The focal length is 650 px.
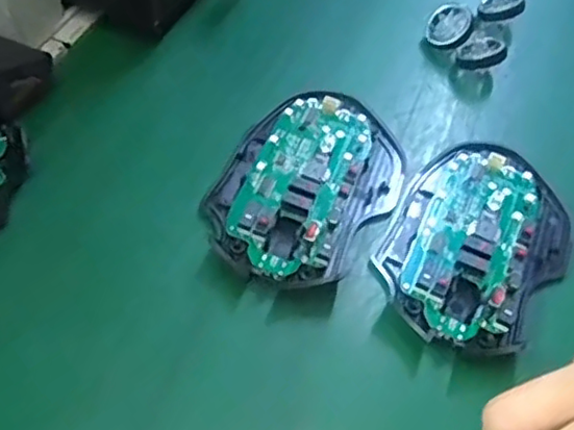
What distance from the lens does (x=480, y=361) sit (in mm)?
251

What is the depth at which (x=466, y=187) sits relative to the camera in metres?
0.294

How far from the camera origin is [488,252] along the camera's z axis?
0.880 ft

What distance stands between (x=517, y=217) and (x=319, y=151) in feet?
0.305

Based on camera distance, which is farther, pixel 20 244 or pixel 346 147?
pixel 346 147

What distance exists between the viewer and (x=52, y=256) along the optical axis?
273 millimetres

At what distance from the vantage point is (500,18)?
1.233ft

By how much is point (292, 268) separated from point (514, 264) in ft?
0.301

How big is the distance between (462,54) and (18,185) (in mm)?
235

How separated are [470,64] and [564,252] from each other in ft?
0.386

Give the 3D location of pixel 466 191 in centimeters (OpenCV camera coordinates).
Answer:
(8.1, -1.1, 29.3)

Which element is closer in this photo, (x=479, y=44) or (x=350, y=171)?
(x=350, y=171)

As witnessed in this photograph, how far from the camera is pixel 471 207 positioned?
0.943 ft

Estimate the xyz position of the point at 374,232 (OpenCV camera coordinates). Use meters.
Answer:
(0.038, 0.008, 0.284)

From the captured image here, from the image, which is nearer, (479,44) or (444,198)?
(444,198)

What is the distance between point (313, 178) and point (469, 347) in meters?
0.096

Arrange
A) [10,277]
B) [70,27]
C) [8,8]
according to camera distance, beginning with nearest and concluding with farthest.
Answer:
[10,277], [8,8], [70,27]

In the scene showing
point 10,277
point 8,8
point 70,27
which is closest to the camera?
point 10,277

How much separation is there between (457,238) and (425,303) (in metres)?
0.035

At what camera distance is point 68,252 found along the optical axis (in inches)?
10.85

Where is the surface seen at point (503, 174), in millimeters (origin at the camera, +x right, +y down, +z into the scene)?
(101, -19, 302)

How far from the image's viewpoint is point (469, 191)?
29.3 cm

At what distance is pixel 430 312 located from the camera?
0.254m
